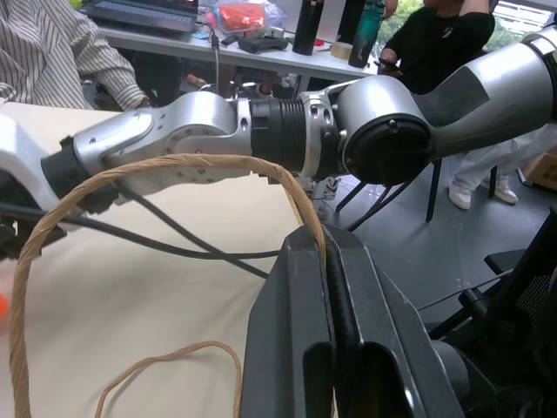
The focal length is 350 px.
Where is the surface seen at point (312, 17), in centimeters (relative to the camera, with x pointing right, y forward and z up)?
(9.5, 111.7, 62.8)

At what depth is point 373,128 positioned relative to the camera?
0.818 ft

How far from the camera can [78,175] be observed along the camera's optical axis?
25.4cm

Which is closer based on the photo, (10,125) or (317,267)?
(317,267)

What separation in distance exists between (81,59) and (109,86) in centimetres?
9.5

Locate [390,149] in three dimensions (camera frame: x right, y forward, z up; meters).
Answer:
(0.079, 0.254, 0.045)

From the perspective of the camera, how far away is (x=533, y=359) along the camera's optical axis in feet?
1.042

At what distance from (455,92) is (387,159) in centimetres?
8.0

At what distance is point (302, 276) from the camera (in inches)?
2.71

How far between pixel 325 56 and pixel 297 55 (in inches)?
4.77

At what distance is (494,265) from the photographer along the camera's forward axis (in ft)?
2.223

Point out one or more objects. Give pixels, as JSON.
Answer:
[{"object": "cord", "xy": [157, 163]}]

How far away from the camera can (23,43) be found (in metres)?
0.803

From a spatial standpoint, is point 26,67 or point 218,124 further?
point 26,67

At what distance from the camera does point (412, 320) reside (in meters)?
0.064

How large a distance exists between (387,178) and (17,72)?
3.130 ft

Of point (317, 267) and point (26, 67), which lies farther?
point (26, 67)

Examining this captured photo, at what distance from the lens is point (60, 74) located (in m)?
0.885
